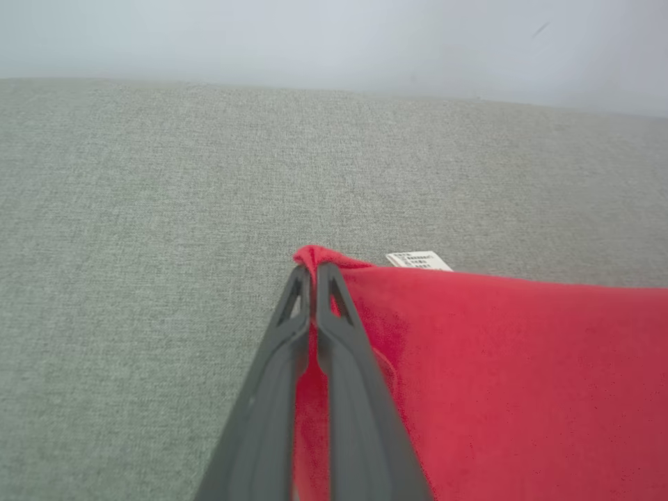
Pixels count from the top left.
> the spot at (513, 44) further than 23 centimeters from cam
yes
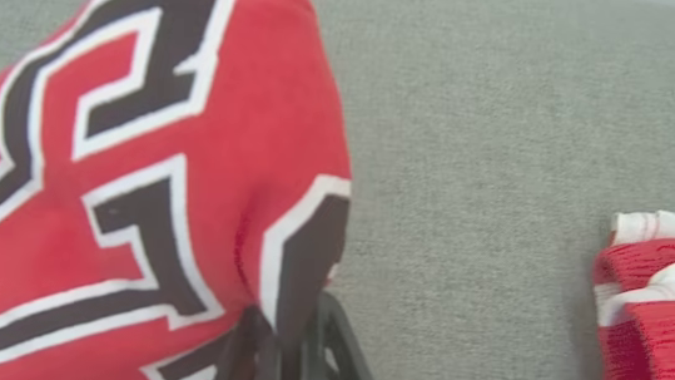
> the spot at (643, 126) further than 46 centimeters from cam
no
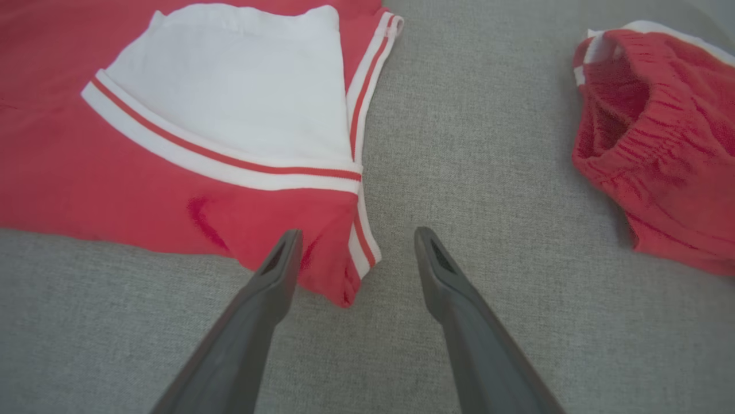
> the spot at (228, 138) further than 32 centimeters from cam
no
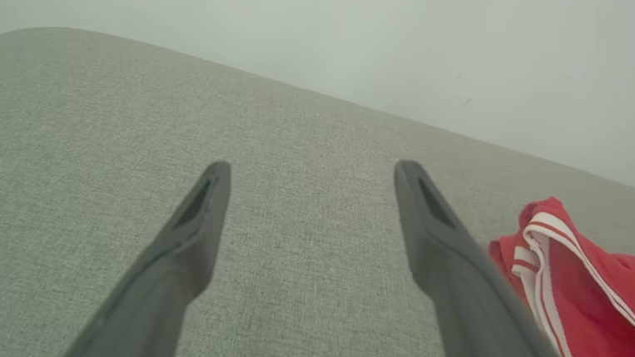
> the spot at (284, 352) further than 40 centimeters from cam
no
